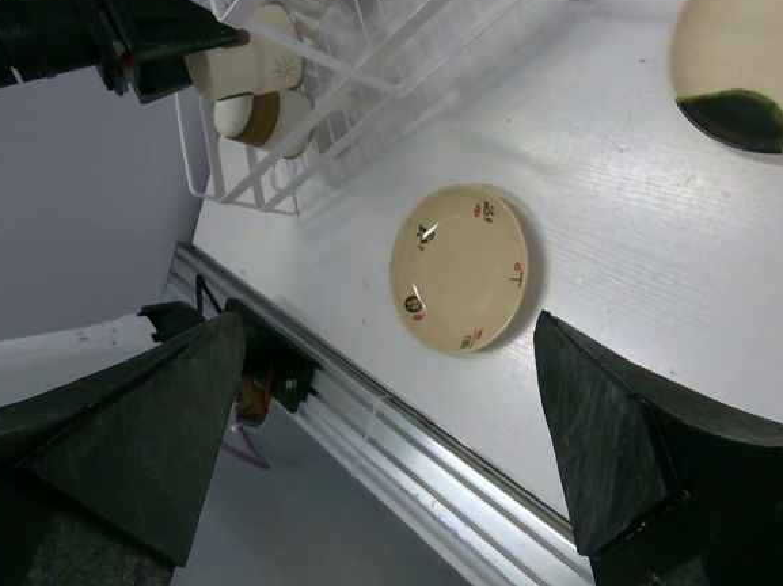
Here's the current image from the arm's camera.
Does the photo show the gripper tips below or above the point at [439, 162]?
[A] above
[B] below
[B]
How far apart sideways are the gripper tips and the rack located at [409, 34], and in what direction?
0.006 m to the right.
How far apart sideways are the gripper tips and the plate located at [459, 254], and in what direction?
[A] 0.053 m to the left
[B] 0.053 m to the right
[B]
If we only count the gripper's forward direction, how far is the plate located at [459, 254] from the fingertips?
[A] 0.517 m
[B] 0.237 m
[B]
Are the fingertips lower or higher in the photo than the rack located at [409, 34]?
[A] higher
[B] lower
[B]
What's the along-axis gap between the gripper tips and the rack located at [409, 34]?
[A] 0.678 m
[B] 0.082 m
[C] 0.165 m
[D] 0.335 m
[D]
